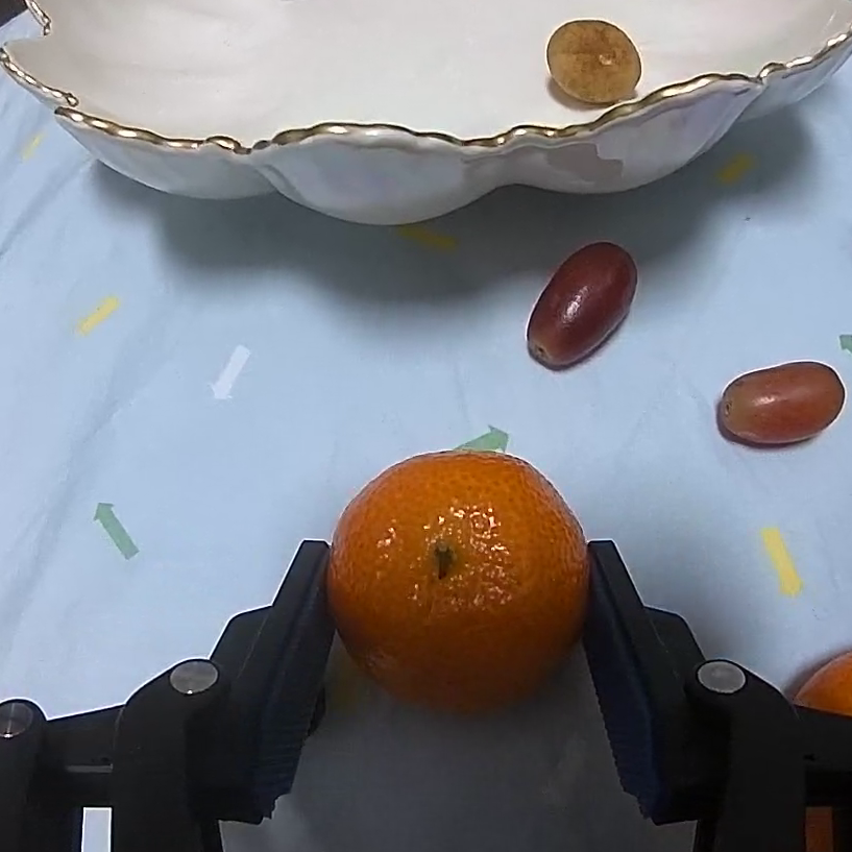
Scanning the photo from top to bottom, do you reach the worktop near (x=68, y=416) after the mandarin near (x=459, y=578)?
No
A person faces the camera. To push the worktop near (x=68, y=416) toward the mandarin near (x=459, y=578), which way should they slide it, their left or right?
Left
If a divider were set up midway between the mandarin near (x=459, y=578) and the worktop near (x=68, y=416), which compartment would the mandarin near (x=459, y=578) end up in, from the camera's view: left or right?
Right
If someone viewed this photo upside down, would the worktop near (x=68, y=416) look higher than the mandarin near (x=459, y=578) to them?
No
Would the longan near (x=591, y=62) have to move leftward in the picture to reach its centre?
Yes
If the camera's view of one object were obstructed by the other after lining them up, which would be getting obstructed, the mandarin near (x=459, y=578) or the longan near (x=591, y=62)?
The longan
